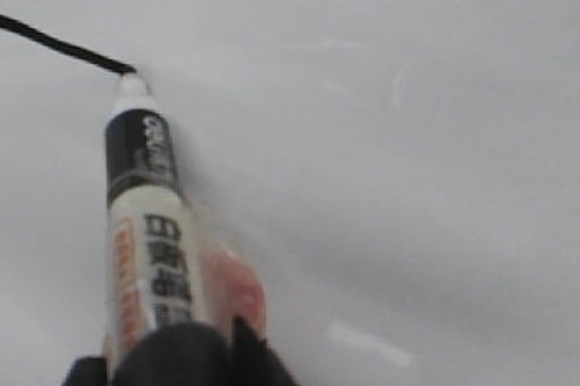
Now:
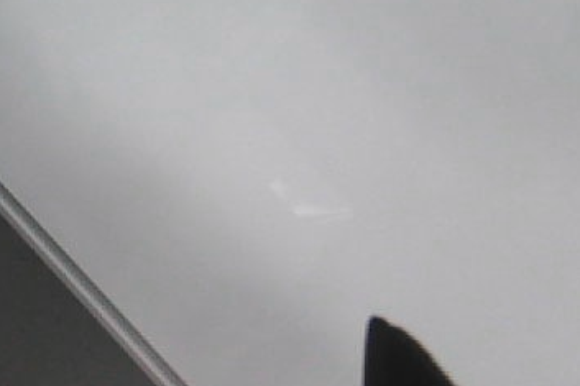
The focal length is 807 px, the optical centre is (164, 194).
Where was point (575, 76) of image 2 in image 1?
out of view
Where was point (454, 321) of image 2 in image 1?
out of view
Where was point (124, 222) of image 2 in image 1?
out of view
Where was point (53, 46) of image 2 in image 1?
out of view
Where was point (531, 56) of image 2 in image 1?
out of view
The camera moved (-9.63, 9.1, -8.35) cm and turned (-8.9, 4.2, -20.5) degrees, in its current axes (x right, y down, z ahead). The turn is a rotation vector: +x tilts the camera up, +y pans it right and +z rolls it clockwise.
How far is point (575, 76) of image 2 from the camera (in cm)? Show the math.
Match in image 1: out of view, so can't triangulate
Depth ~ 28.6 cm
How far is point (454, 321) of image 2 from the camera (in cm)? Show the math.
Match in image 1: out of view, so can't triangulate
Depth ~ 34.5 cm
